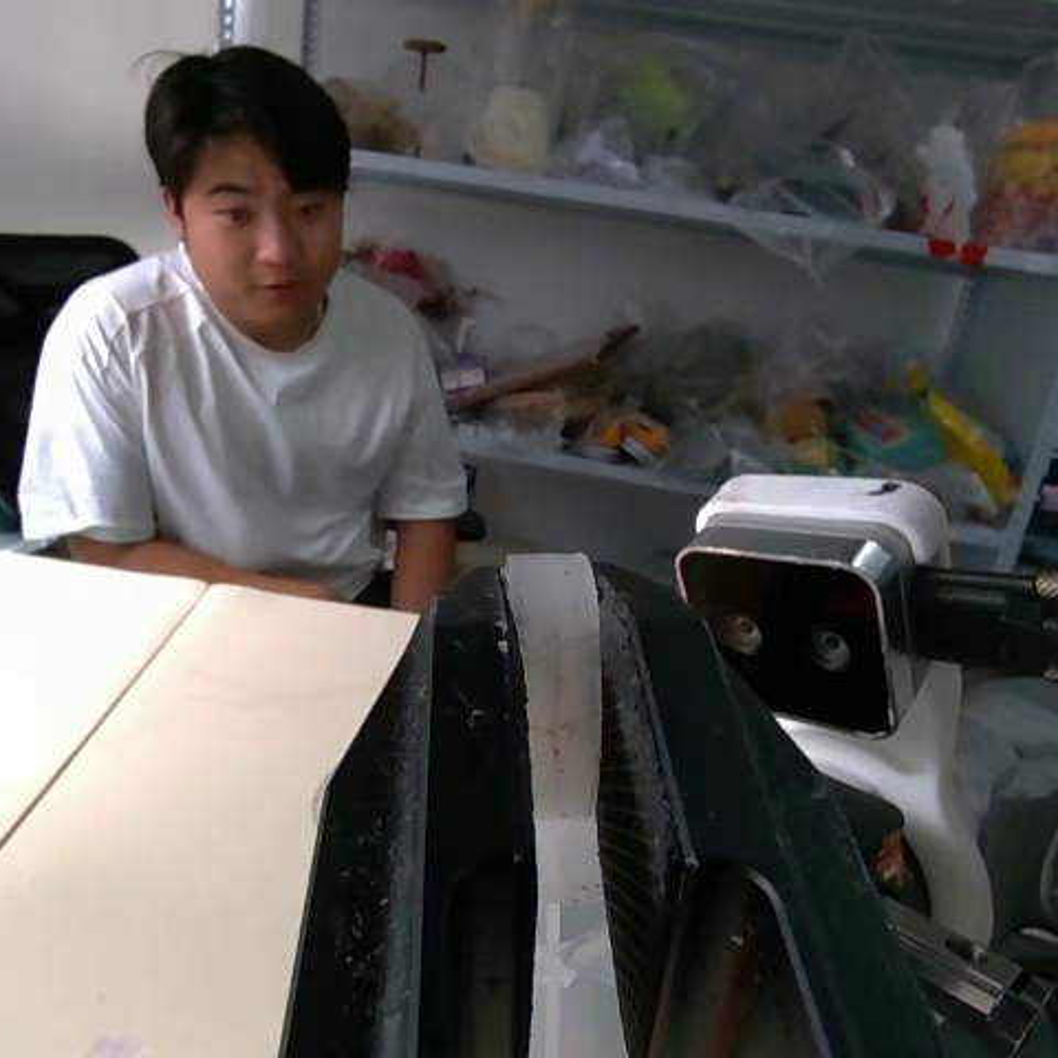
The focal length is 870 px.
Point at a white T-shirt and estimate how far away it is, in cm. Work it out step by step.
Position in the image: (221, 446)
Opposite edges: (37, 376), (458, 455)
Span in pixels = sqrt((458 - 37)^2 + (455 - 376)^2) = 428 px
True span ≈ 48.0 cm
Distance from the camera = focal length * true span / span in pixels = 870 * 48.0 / 428 = 97.6 cm
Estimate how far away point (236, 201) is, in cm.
80.0
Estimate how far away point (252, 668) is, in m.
0.586
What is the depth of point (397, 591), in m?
1.113
